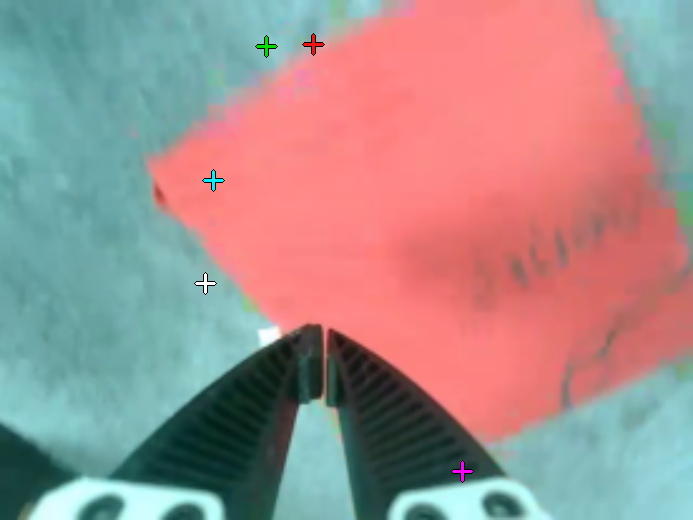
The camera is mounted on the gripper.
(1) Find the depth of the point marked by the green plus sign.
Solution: 0.165 meters.
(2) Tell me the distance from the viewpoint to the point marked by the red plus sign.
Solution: 0.165 meters.
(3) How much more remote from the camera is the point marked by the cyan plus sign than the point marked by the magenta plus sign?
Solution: 0.106 meters.
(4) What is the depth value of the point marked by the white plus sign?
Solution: 0.210 meters.
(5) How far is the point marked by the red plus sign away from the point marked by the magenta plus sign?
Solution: 0.138 meters.
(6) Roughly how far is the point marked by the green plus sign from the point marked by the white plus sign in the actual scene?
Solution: 0.099 meters.
